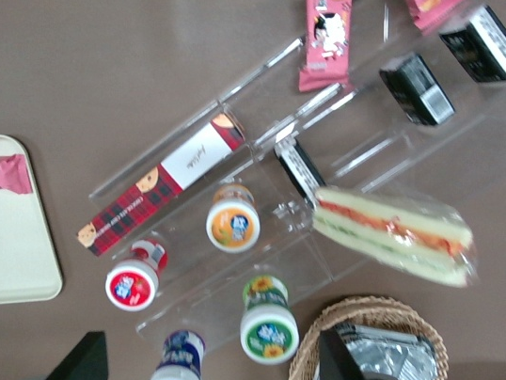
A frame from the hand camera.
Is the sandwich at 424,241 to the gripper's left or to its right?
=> Right.
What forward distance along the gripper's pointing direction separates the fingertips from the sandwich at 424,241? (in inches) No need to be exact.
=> About 6 in.
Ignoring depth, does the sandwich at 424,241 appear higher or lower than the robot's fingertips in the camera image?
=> Higher.
